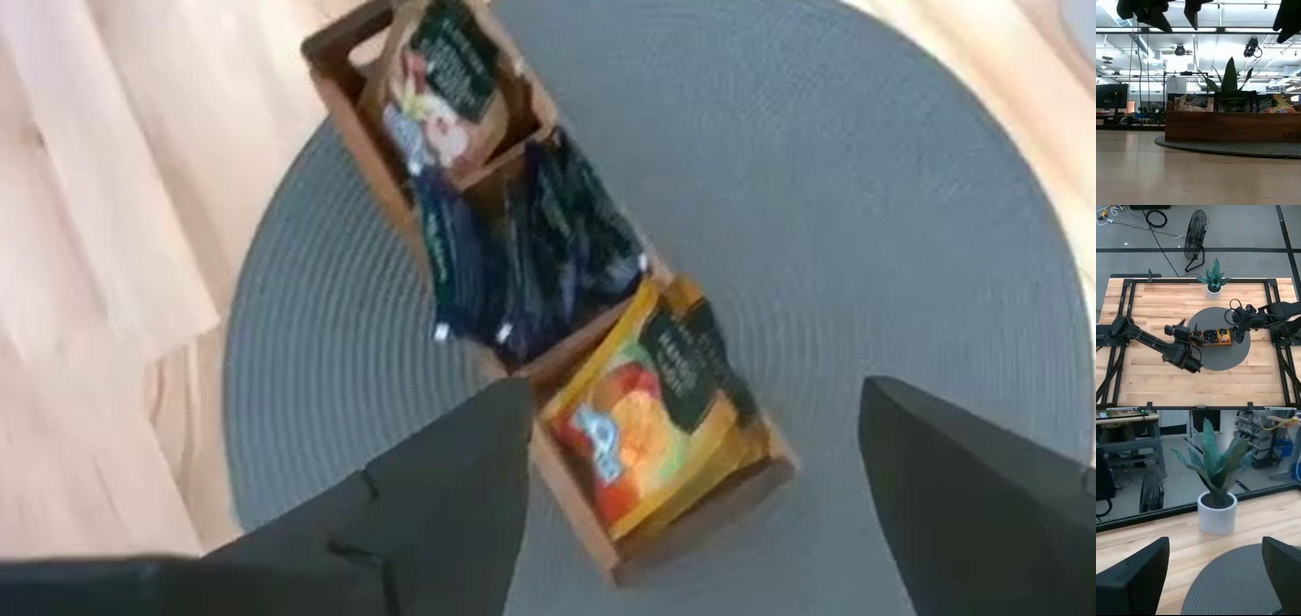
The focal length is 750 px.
Question: Quick one: lateral offset from the jaws to the brown wooden tray located at (x=595, y=529)? Roughly is fine. Reply in plain English.
Answer: 1 inch left, roughly.

Question: Please tell me how far I should go up or down in the gripper's own frame to center on the brown wooden tray located at (x=595, y=529). Roughly is fine. Reply in plain English.
Answer: Moving 4 inches down aligns it.

Question: Need depth of the brown wooden tray located at (x=595, y=529) from the camera. Roughly is fine. Reply in plain English.
Answer: Approximately 10 inches.

